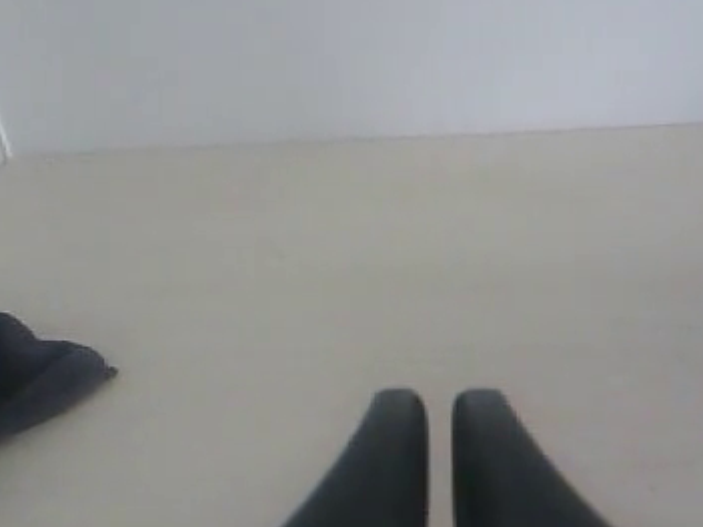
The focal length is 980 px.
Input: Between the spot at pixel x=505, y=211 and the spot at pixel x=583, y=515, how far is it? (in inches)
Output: 20 inches
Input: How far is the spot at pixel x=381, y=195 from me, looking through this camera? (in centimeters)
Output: 62 centimeters
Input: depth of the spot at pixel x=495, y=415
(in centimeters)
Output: 10 centimeters
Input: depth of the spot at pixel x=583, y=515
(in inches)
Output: 3 inches
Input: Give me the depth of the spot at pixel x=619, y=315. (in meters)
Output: 0.47 meters
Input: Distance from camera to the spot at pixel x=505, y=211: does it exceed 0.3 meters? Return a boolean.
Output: true
